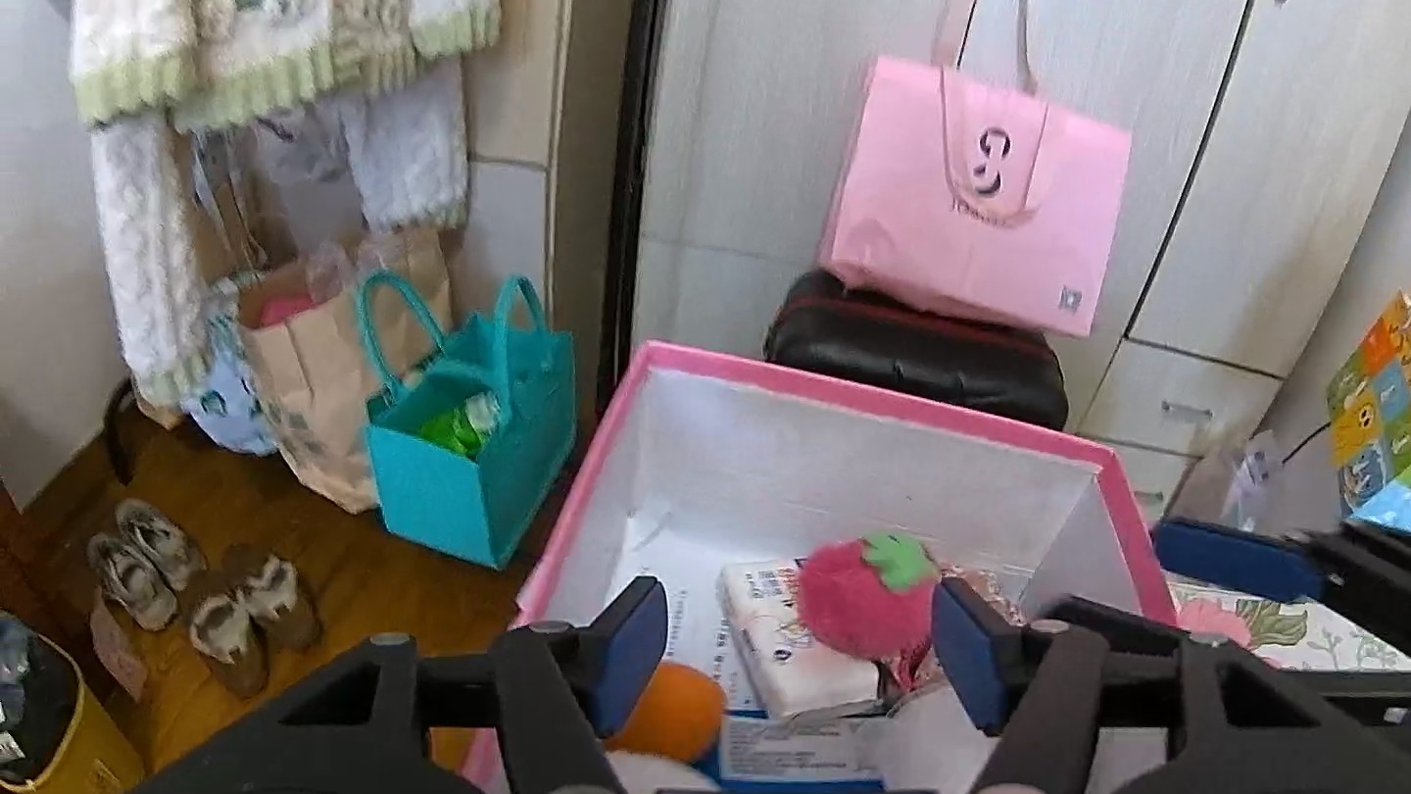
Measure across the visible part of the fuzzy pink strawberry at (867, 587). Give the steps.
Actual span ≈ 4.9 cm
Edge pixels: (854, 656), (878, 533)
Span in the image = √((878 − 854)² + (656 − 533)²) = 125 px
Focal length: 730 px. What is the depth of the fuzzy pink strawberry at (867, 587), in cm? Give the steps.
Distance = focal length × actual span / span in the image = 730 × 4.9 / 125 = 28.6 cm
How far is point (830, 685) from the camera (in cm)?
25.6
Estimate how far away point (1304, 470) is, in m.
0.937
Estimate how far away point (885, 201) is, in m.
0.754
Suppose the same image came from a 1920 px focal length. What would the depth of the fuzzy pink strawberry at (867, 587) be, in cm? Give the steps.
Distance = focal length × actual span / span in the image = 1920 × 4.9 / 125 = 75.3 cm
